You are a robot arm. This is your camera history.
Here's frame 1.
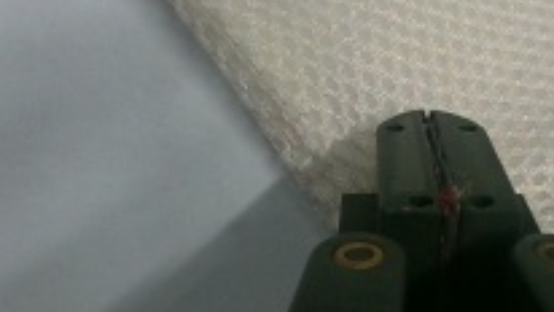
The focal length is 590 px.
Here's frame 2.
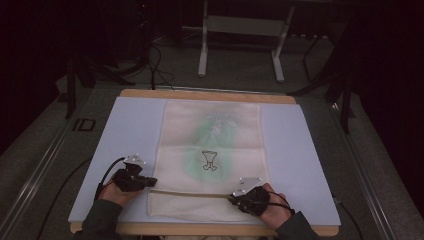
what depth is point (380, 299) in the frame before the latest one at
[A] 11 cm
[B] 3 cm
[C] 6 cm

[C]

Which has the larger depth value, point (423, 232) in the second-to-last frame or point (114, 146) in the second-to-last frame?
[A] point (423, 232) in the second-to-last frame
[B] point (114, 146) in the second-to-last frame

[B]

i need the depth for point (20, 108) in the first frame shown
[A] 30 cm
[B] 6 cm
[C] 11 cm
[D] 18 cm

[C]

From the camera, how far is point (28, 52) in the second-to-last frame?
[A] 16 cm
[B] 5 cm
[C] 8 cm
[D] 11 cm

[D]

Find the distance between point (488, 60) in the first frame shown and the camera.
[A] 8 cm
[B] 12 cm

[B]

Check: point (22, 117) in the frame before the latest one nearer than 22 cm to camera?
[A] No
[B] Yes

[B]

